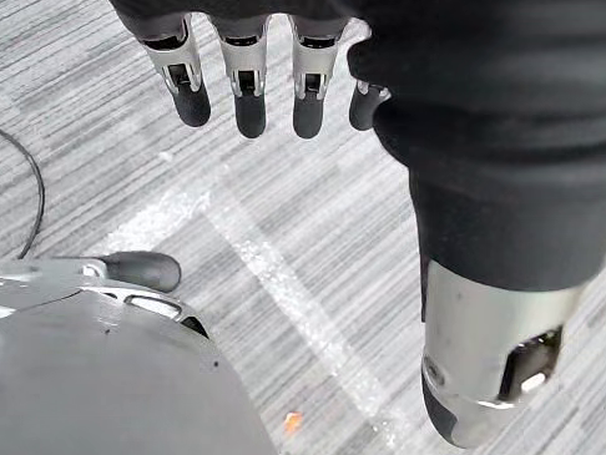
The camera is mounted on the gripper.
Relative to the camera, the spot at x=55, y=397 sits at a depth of 4 in.
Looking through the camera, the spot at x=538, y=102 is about 2 in away.
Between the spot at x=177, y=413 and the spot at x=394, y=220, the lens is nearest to the spot at x=177, y=413.
